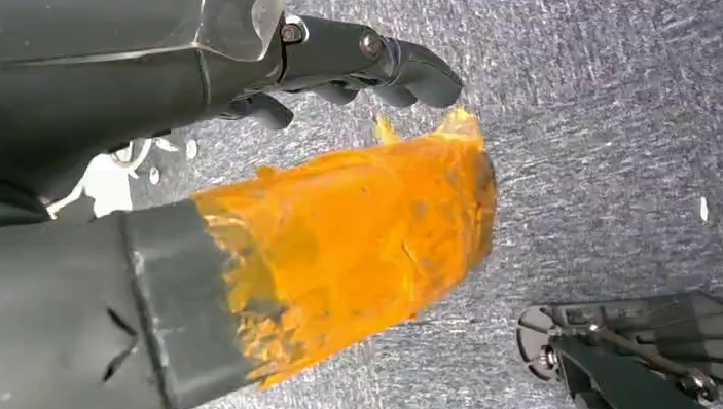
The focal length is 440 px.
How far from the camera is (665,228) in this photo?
1.499 feet

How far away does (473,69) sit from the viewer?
0.578m

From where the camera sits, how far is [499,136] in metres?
0.560

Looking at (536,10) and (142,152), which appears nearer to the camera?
(536,10)

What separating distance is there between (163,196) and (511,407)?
881mm

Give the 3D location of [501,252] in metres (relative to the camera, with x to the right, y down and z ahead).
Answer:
(0.178, 0.061, 0.568)

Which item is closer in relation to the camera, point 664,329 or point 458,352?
point 664,329

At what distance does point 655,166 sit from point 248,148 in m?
0.666

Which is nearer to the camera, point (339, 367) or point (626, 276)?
point (626, 276)

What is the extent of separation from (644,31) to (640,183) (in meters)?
0.158

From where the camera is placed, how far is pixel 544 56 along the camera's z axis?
522mm

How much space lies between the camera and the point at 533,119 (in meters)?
0.533

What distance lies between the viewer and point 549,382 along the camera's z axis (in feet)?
1.781

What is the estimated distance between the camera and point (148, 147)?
108.1 centimetres

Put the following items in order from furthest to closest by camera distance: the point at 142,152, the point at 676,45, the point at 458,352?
the point at 142,152 → the point at 458,352 → the point at 676,45

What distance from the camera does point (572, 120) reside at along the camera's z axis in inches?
19.97

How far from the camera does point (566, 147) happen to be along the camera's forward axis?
51.3 cm

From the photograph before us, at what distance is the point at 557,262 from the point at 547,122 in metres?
0.166

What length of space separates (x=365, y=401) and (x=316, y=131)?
45.6 centimetres

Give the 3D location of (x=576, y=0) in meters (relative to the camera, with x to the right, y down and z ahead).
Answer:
(0.242, -0.230, 0.498)

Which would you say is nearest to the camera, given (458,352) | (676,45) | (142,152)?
(676,45)

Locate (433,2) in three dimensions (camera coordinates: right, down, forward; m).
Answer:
(0.099, -0.279, 0.609)

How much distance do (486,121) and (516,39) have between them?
0.341ft
